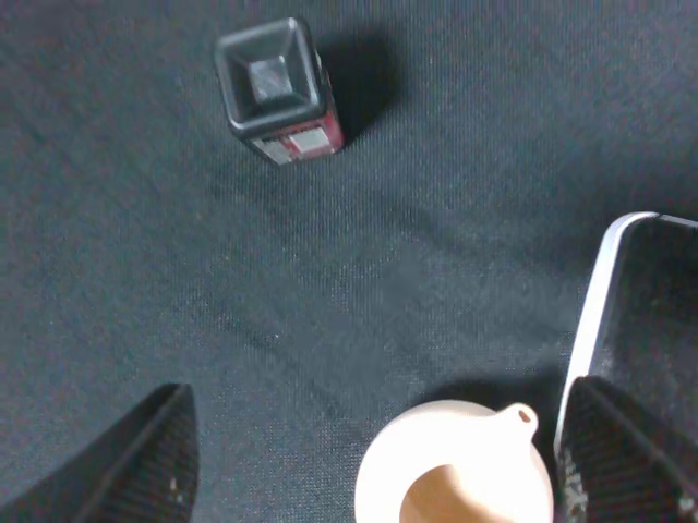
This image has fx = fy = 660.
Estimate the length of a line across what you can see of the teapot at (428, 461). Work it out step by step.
True span ≈ 7.8 cm
Edge pixels: (362, 461), (542, 461)
Span in pixels = 542 - 362 = 180 px
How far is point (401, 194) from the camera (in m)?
0.337
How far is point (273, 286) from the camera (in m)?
0.342
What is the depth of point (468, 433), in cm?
27.9
